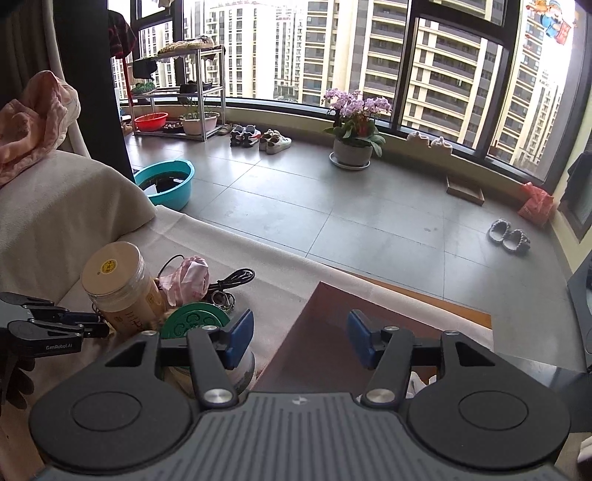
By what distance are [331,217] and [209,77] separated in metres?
1.69

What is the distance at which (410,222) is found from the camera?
1.36 metres

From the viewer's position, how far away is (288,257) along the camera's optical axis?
0.39 metres

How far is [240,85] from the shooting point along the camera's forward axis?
2.06m

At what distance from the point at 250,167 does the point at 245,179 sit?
0.475ft

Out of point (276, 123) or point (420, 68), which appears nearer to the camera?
point (420, 68)

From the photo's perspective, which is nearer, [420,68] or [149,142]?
[420,68]

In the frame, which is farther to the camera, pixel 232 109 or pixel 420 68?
pixel 232 109

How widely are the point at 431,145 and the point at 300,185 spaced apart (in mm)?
996

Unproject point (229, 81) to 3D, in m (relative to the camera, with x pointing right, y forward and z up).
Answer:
(-0.626, 2.058, 1.492)

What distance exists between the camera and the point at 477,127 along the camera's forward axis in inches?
61.16

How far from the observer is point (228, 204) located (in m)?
1.40

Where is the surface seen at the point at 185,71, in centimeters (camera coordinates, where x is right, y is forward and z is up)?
(-110.1, 209.1, 172.6)

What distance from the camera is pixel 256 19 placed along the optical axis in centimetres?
160.6

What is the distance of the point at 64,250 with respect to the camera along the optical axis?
0.29m

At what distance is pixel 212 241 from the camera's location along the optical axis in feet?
1.32

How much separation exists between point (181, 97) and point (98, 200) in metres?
2.53
